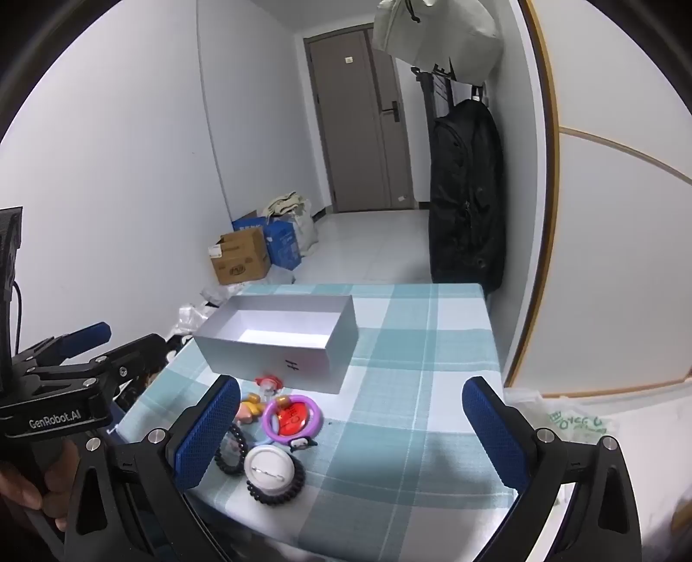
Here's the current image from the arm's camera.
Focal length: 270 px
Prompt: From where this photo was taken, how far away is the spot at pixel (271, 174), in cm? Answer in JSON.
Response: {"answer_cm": 173.0}

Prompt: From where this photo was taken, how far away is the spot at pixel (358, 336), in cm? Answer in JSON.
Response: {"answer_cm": 33.7}

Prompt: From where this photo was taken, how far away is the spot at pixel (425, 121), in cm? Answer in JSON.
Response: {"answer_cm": 193.8}

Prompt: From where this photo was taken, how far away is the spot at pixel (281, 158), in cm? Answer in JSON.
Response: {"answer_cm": 182.7}

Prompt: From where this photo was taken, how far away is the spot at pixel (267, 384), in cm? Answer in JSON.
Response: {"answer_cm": 26.7}

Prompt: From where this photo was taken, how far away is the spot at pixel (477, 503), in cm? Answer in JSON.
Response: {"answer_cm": 13.8}

